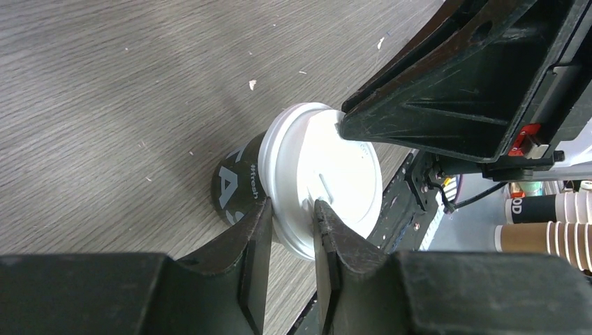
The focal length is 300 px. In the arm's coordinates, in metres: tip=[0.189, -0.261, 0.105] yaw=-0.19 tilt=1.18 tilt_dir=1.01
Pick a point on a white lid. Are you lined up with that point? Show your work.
White lid: at (317, 165)
Spot straight below the gripper: (290, 205)
Offset right in the image ≈ 0.013 m
Offset up in the image ≈ 0.021 m
Image right, in the arm's axes = (cos(yaw), sin(yaw)) = (cos(-0.19), sin(-0.19)) = (0.982, -0.189)
Image up, in the arm's axes = (-sin(yaw), cos(yaw)) = (0.189, 0.982)
Move = offset right × image right + offset up × image up = 0.013 × (0.982, -0.189) + 0.021 × (0.189, 0.982) = (0.017, 0.018) m
Target = tip + move = (0.189, -0.261) + (0.017, 0.018) = (0.206, -0.243) m
Distance to move = √(0.017² + 0.018²) = 0.025 m
Lined up (within 0.02 m)? 0.025 ≥ 0.02, so no
